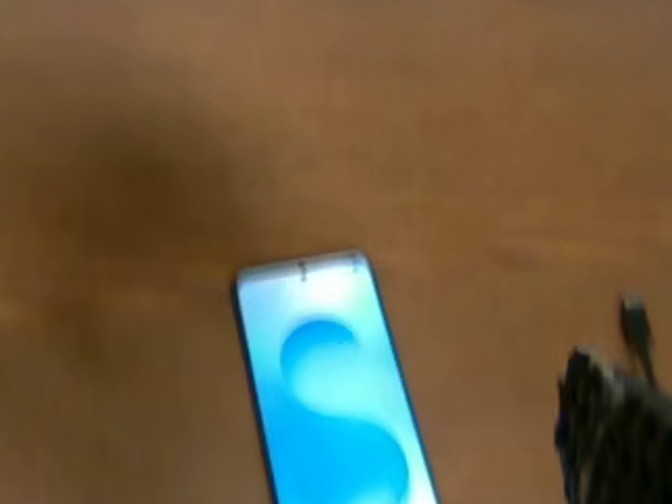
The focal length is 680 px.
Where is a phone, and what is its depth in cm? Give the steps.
Location: (343, 446)
Endpoints: (260, 414), (404, 383)
Apparent span = sqrt((404 - 260)^2 + (414 - 383)^2) = 147 px
True span ≈ 7.3 cm
Depth = focal length * true span / apparent span = 680 * 7.3 / 147 = 33.8 cm
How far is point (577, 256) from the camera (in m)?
0.386
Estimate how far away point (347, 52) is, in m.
0.436
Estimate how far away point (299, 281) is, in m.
0.347
